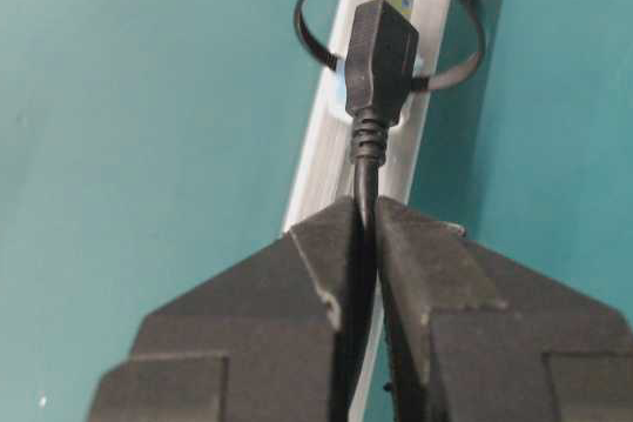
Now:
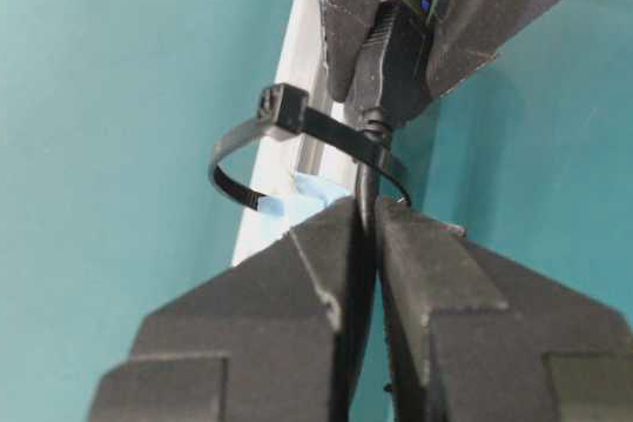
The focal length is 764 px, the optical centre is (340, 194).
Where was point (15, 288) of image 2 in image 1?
[93, 150]
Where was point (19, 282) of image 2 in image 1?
[96, 145]
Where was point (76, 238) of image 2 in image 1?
[149, 106]
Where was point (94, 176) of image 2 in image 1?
[165, 50]
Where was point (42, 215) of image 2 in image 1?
[117, 84]
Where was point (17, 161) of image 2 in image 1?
[92, 33]
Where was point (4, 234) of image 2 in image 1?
[81, 100]
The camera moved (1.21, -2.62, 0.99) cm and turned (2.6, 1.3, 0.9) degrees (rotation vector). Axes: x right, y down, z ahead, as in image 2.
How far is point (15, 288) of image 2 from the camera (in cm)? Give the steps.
In image 1: (93, 150)
Lens distortion: small
Without the rotation = (93, 150) rotated by (-2.6, -1.3, -0.9) degrees = (74, 189)
Parallax in y = 189 - 288 = -99 px
Pixels from centre = 189 - 194 = -5 px
Depth = (focal length · move down - pixels from centre · move ahead) / parallax = (764 · (-2.62) - (-5) · 0.99) / (-99) = (-2001.68 - (-4.95)) / (-99) = -1996.73 / (-99) = 20.2 cm
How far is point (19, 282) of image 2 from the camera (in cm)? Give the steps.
In image 1: (96, 145)
Lens distortion: small
Without the rotation = (96, 145) rotated by (-2.6, -1.3, -0.9) degrees = (77, 183)
Parallax in y = 183 - 282 = -99 px
Pixels from centre = 183 - 194 = -11 px
Depth = (focal length · move down - pixels from centre · move ahead) / parallax = (764 · (-2.62) - (-11) · 0.99) / (-99) = (-2001.68 - (-10.89)) / (-99) = -1990.79 / (-99) = 20.1 cm
